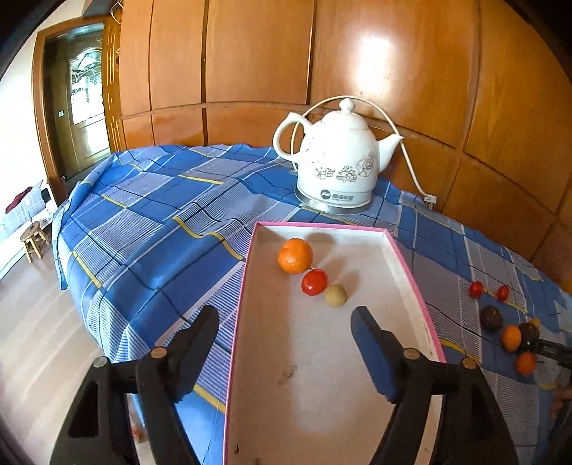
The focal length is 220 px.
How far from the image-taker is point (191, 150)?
62.1 cm

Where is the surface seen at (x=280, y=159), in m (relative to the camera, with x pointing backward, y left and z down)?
(-0.567, 0.010, -0.247)

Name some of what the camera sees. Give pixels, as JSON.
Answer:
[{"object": "pink-rimmed tray", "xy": [411, 272]}]

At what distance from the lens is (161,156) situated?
588 millimetres

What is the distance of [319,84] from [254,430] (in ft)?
2.08

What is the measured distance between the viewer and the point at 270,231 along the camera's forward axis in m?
0.30

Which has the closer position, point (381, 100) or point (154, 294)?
point (154, 294)

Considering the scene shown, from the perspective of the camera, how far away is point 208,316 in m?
0.09

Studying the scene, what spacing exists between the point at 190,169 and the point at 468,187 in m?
0.71

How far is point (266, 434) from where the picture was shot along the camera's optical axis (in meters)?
0.13

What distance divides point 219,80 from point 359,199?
0.58 metres

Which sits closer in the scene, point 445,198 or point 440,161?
point 440,161

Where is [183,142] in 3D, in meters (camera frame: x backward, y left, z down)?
(-0.742, 0.404, -0.432)

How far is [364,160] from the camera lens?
318mm

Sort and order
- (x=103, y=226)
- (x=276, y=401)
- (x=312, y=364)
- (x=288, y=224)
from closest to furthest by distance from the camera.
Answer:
(x=276, y=401) → (x=312, y=364) → (x=288, y=224) → (x=103, y=226)

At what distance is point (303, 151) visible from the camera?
0.36 m

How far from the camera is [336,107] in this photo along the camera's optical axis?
0.45 m

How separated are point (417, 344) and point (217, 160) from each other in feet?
2.02
